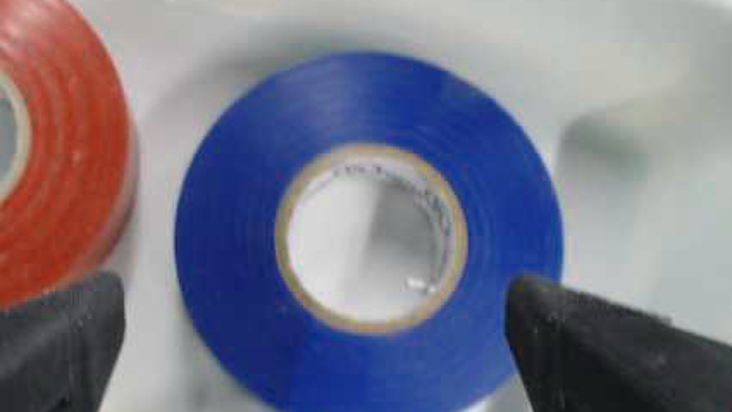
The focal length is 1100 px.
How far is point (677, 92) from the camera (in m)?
0.216
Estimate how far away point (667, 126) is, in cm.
22.5
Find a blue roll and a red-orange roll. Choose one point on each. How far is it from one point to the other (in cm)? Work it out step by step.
Blue roll: at (226, 255), depth: about 21.0 cm
Red-orange roll: at (64, 180), depth: about 20.3 cm
Difference across the image: about 3.3 cm
Depth difference = 21.0 - 20.3 = 0.7 cm
Straight-line distance = sqrt(difference across the image^2 + depth difference^2) = sqrt(3.3^2 + 0.7^2) = 3.4 cm
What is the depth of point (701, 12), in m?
0.200
